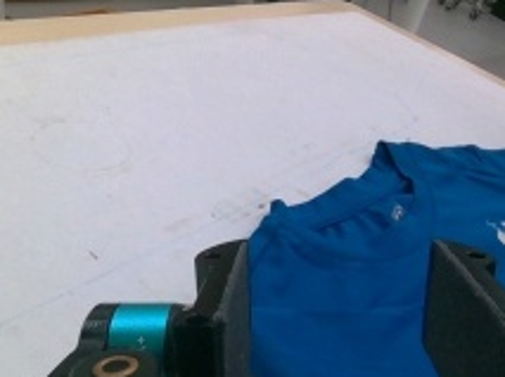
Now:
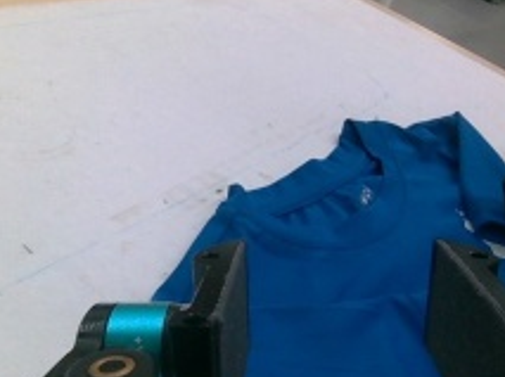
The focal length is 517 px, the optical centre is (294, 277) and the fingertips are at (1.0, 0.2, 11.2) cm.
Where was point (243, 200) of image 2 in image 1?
[284, 214]
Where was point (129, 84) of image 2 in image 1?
[178, 108]
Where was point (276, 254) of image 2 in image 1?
[314, 265]
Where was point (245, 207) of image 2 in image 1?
[286, 221]
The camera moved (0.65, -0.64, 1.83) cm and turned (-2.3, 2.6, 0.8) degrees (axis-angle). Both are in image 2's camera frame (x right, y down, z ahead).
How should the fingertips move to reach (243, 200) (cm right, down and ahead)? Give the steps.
In image 1: (284, 214)
Lens distortion: small
With the camera's turn undone = (284, 214) rotated by (2.3, -2.6, -0.8) degrees = (259, 193)
Disparity in x = 259 - 243 = 16 px
Pixels from centre = 259 - 294 = -35 px
Depth = (focal length * move right - pixels from centre * move ahead) / disparity = (517 * 0.65 - (-35) * 1.83) / 16 = (336.05 - (-64.05)) / 16 = 400.1 / 16 = 25.0 cm
Right of the camera = (x - centre x) * depth / focal length = (243 - 294) * 25.0 / 517 = -2.5 cm
Down from the camera = (y - centre y) * depth / focal length = (200 - 277) * 25.0 / 517 = -3.7 cm
From the fingertips = (right, down, depth) - fingertips = (-2.5, -3.7, 25.0) - (1.0, 0.2, 11.2) = (-3.5, -3.9, 13.8) cm
Is that point where the fingertips would close? no
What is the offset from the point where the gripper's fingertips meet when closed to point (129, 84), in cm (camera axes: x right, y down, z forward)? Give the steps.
In image 1: (178, 108)
Lens distortion: small
With the camera's turn undone = (178, 108) rotated by (2.3, -2.6, -0.8) degrees = (149, 84)
Disparity in x = 149 - 129 = 20 px
Pixels from centre = 149 - 294 = -145 px
Depth = (focal length * move right - pixels from centre * move ahead) / disparity = (517 * 0.65 - (-145) * 1.83) / 20 = (336.05 - (-265.35)) / 20 = 601.4 / 20 = 30.1 cm
Right of the camera ~ -9.7 cm
Down from the camera ~ -11.4 cm
From the fingertips = (right, down, depth) - fingertips = (-9.7, -11.4, 30.1) - (1.0, 0.2, 11.2) = (-10.7, -11.6, 18.9) cm
Is that point where the fingertips would close? no
